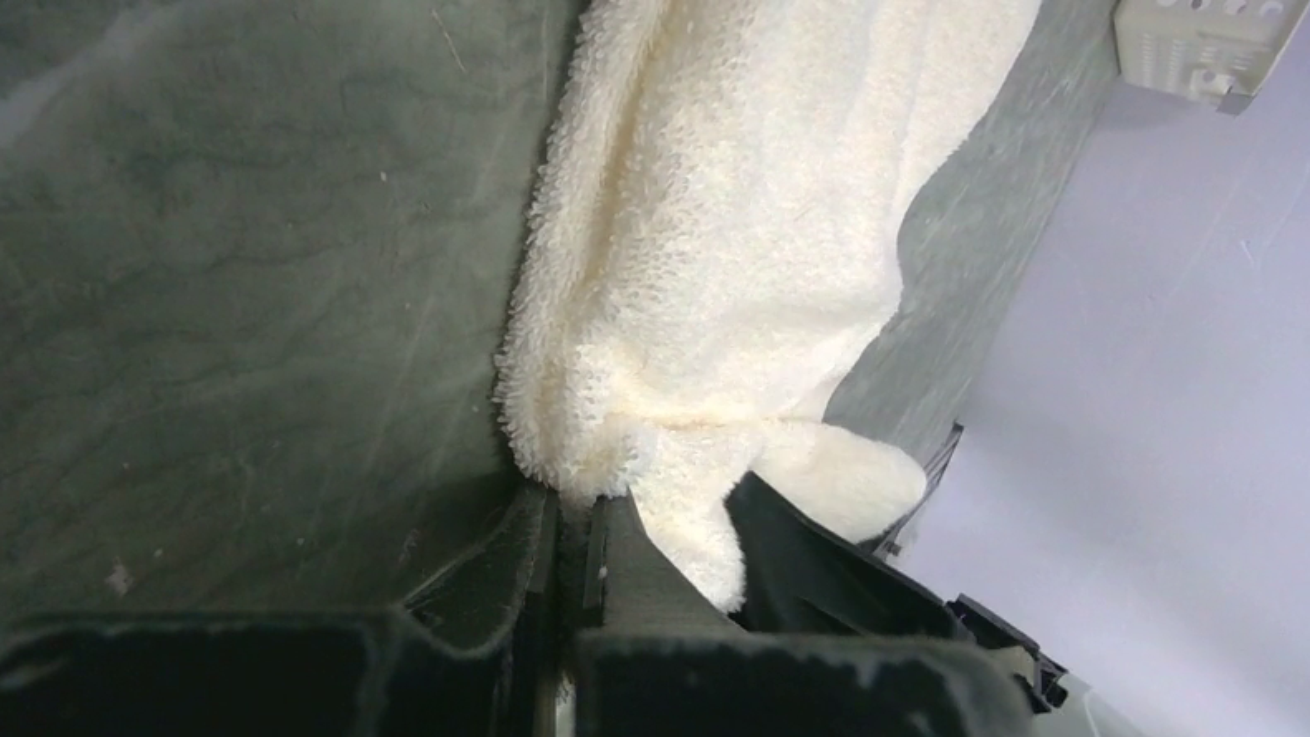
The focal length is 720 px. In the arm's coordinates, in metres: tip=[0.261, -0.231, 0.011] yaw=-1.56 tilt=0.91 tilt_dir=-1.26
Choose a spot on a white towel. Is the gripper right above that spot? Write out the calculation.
White towel: pixel (764, 116)
Where the gripper would land: (553, 466)
Offset right in the image ≈ 0.033 m
Offset up in the image ≈ 0.071 m
Image right, in the arm's axes = (cos(yaw), sin(yaw)) = (cos(-1.56), sin(-1.56)) = (0.011, -1.000)
Image up, in the arm's axes = (-sin(yaw), cos(yaw)) = (1.000, 0.011)
Move = offset right × image right + offset up × image up = 0.033 × (0.011, -1.000) + 0.071 × (1.000, 0.011) = (0.071, -0.032) m
Goal = tip + move = (0.261, -0.231) + (0.071, -0.032) = (0.332, -0.263) m
Distance to move = √(0.071² + (-0.032)²) = 0.078 m
Lined up (within 0.02 m)? 0.078 ≥ 0.02, so no
